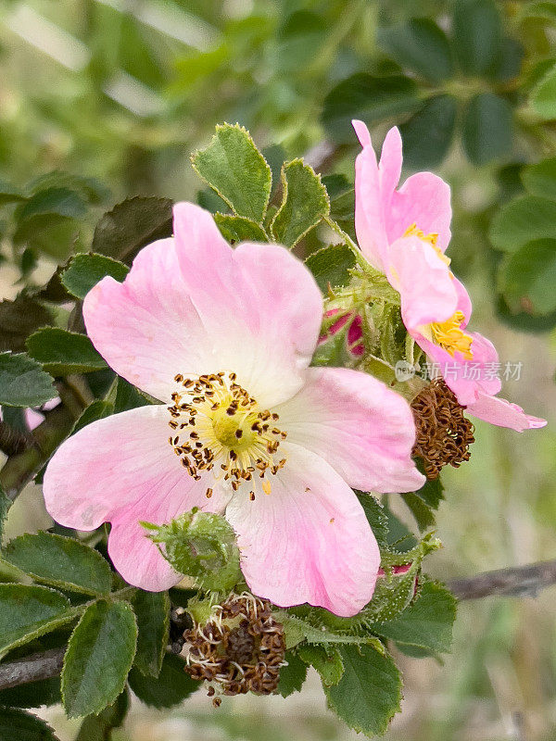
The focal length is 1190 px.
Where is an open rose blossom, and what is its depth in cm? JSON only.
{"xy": [233, 422], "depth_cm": 13.5}
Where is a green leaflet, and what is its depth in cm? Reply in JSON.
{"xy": [98, 658], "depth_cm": 13.8}
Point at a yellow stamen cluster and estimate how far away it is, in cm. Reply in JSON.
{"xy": [223, 431], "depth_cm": 13.5}
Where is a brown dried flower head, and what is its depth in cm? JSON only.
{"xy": [237, 647], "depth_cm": 12.6}
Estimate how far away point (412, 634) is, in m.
0.144
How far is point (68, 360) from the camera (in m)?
0.151
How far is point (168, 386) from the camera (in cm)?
13.5
